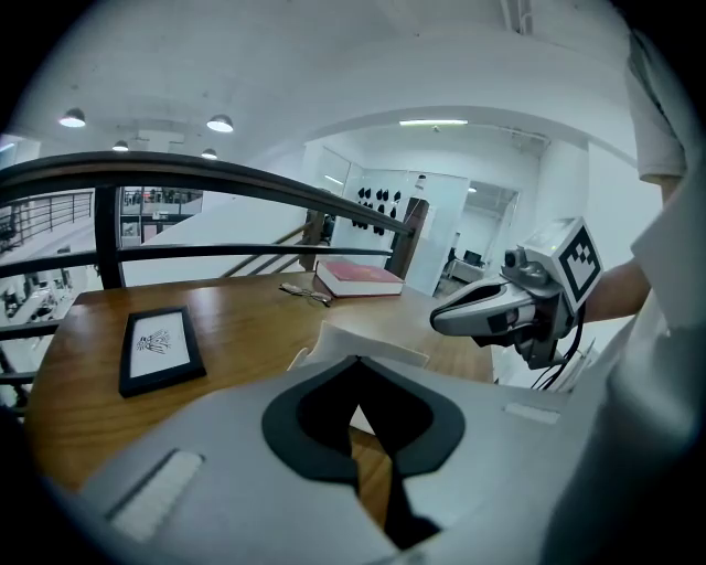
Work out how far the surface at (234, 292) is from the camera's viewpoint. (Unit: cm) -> roughly 31.5 cm
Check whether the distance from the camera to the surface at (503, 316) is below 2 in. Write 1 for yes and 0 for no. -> 0
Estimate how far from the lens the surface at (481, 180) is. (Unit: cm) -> roughly 222.4 cm
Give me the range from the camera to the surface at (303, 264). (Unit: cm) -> roughly 238.3 cm
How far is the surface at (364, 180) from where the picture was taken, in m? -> roughly 3.660 m
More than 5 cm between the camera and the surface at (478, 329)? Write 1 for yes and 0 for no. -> 1
